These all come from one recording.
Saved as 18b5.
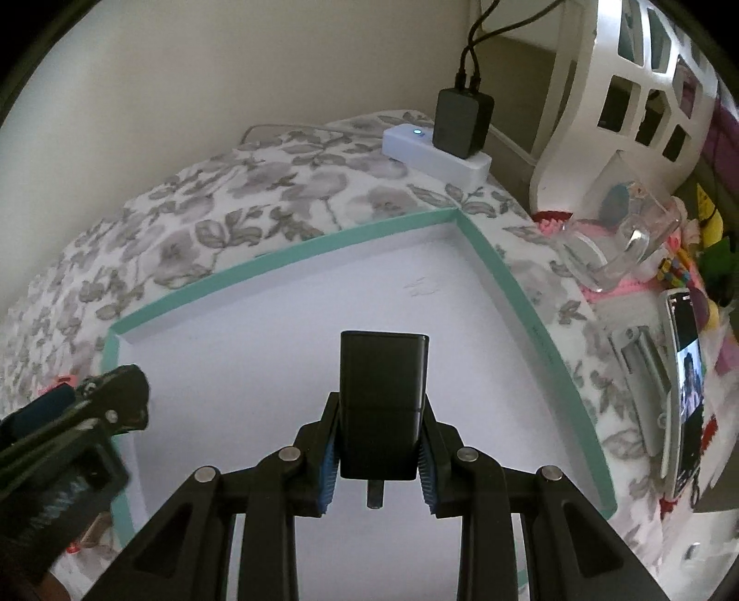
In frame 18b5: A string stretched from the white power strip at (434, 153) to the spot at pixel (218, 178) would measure 26 cm.
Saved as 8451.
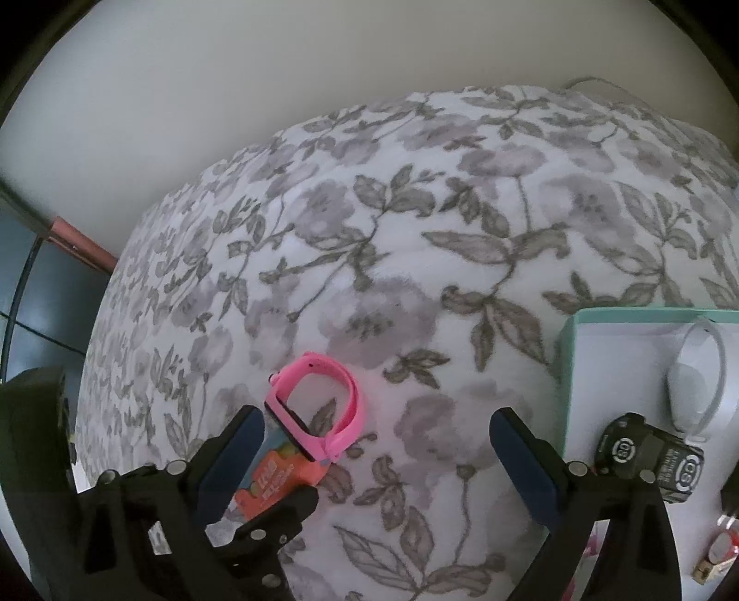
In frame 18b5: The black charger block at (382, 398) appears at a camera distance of 9 cm.
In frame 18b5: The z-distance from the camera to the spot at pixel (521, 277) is 20 cm.
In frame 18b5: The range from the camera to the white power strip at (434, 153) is 24 cm.
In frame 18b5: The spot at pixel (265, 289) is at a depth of 19 cm.
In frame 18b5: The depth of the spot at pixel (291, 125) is 34 cm.
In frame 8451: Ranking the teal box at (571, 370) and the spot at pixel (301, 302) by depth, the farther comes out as the spot at pixel (301, 302).
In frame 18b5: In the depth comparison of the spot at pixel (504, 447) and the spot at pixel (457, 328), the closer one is the spot at pixel (504, 447).
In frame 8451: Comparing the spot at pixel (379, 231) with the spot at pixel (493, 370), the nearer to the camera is the spot at pixel (493, 370).
